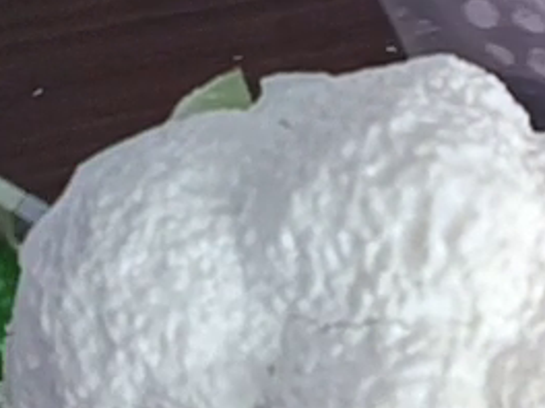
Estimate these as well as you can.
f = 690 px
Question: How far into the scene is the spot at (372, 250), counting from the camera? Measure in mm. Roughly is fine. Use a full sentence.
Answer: The z-distance from the camera to the spot at (372, 250) is 70 mm.

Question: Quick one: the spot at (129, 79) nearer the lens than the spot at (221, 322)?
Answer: no

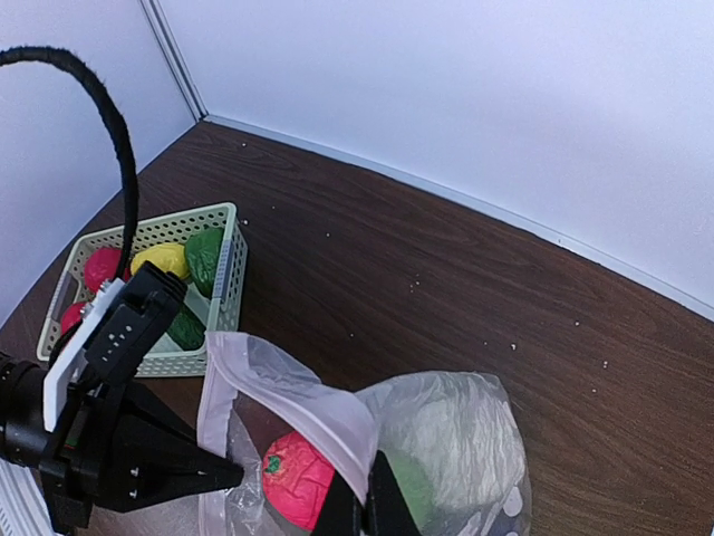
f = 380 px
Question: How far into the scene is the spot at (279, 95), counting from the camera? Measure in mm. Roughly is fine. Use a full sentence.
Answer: The z-distance from the camera to the spot at (279, 95) is 614 mm.

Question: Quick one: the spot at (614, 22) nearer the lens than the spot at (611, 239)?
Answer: yes

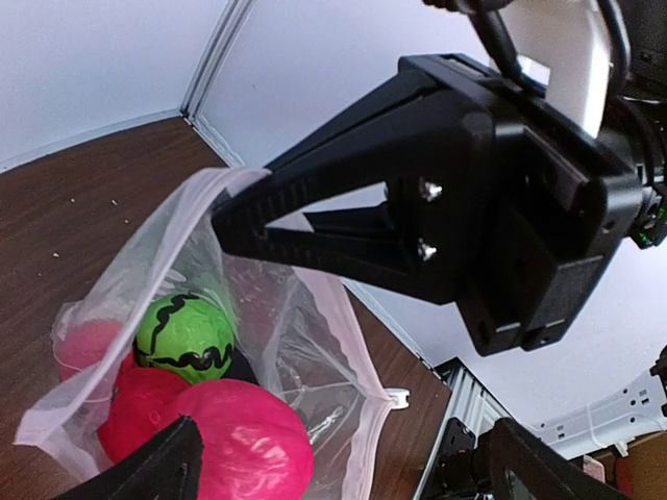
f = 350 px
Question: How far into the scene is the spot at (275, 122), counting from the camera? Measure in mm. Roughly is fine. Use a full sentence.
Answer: The z-distance from the camera to the spot at (275, 122) is 555 mm.

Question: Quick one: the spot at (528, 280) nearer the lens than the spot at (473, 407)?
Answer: yes

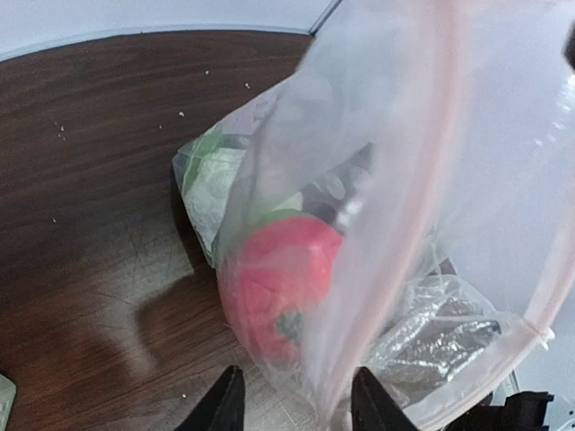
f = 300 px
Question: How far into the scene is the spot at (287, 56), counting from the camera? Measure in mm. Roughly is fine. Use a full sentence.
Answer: The z-distance from the camera to the spot at (287, 56) is 452 mm.

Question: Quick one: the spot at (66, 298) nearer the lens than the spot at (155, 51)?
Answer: yes

